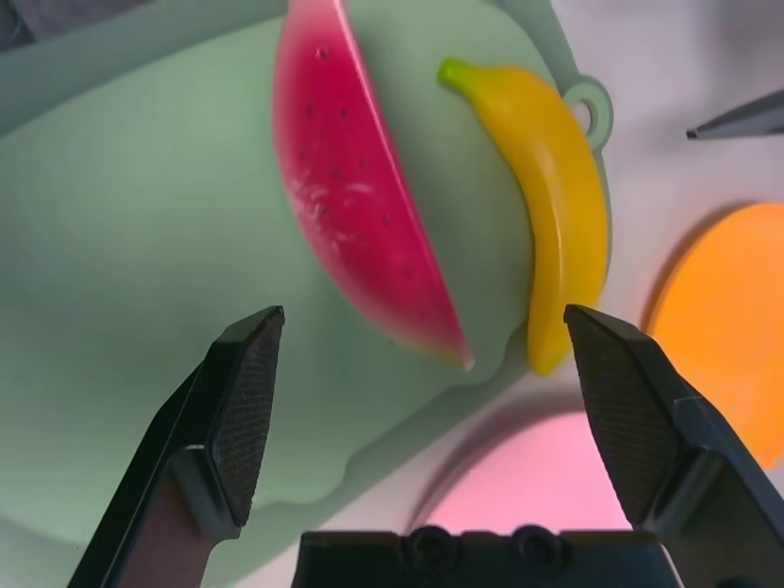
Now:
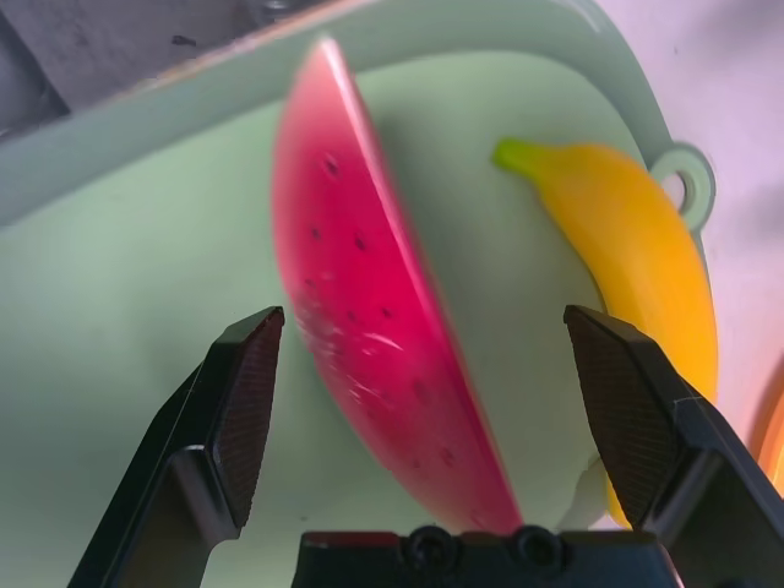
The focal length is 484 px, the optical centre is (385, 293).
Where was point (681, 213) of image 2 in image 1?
[587, 135]
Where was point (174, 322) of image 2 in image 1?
[189, 194]
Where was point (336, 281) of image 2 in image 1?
[326, 143]
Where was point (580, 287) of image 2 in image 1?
[507, 186]
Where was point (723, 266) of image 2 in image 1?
[619, 179]
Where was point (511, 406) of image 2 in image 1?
[454, 278]
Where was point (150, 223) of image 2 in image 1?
[169, 111]
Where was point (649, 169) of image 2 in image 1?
[562, 95]
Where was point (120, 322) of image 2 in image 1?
[146, 191]
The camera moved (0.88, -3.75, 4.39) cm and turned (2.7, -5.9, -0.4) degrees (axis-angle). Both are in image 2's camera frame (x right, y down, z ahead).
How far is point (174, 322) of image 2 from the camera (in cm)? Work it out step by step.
Same point in image 1: (189, 194)
Lens distortion: small
Without the rotation = (189, 194) rotated by (-2.7, 5.9, 0.4) degrees = (247, 219)
Disparity in y = 219 - 322 = -103 px
Pixels from centre = 219 - 293 = -74 px
Depth = (focal length * move down - pixels from centre * move ahead) / disparity = (484 * (-3.75) - (-74) * 4.39) / (-103) = (-1815 - (-324.86)) / (-103) = -1490.14 / (-103) = 14.5 cm
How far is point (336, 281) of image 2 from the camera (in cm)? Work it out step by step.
Same point in image 1: (326, 143)
Lens distortion: small
Without the rotation = (326, 143) rotated by (-2.7, 5.9, 0.4) degrees = (378, 168)
Disparity in y = 168 - 281 = -113 px
Pixels from centre = 168 - 293 = -125 px
Depth = (focal length * move down - pixels from centre * move ahead) / disparity = (484 * (-3.75) - (-125) * 4.39) / (-113) = (-1815 - (-548.75)) / (-113) = -1266.25 / (-113) = 11.2 cm
